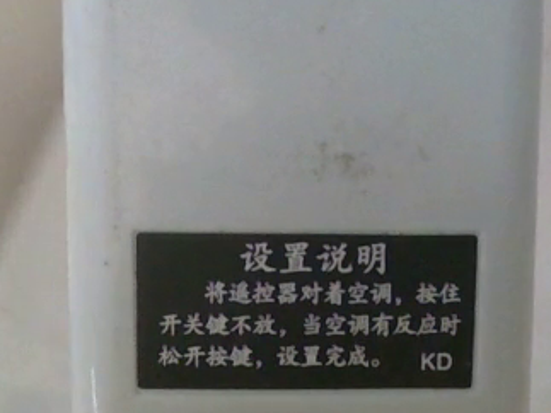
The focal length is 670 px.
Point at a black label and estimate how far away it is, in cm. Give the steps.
Position in the image: (275, 311)
Edges: (139, 310), (475, 310)
Apparent size = 475 - 139 = 336 px
Actual size ~ 3.7 cm
Depth = focal length * actual size / apparent size = 670 * 3.7 / 336 = 7.4 cm
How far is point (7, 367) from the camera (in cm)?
53.8
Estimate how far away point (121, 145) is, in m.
0.07
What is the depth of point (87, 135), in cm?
7.0
